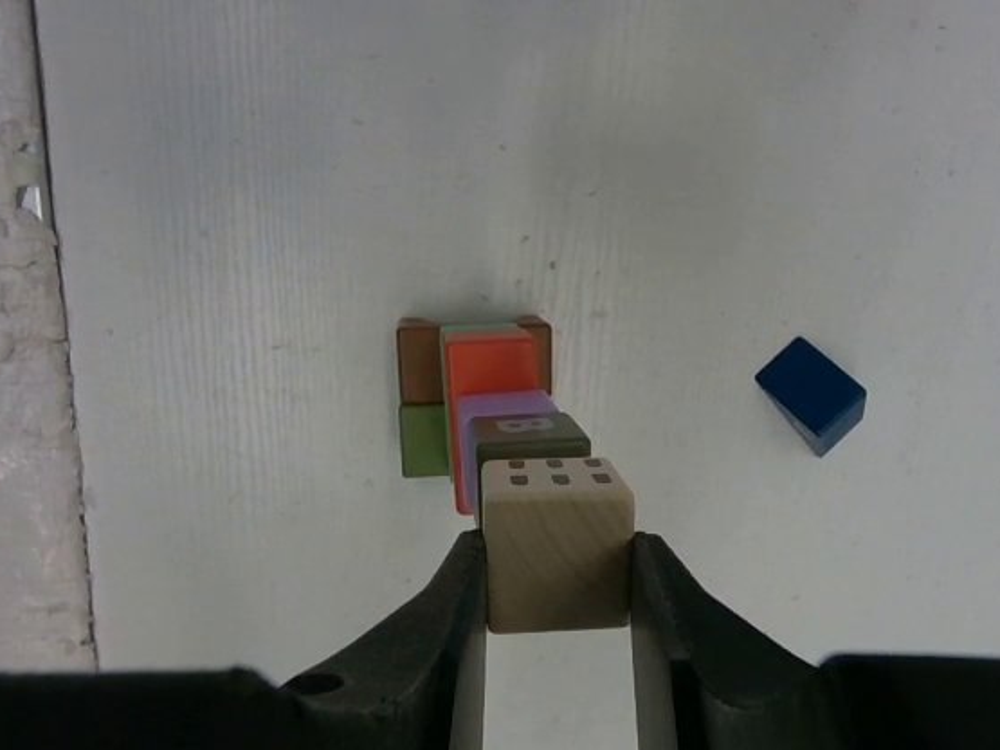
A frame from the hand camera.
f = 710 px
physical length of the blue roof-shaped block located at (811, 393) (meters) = 0.050
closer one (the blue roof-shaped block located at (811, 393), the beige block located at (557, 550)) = beige block
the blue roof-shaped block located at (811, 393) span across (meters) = 0.032
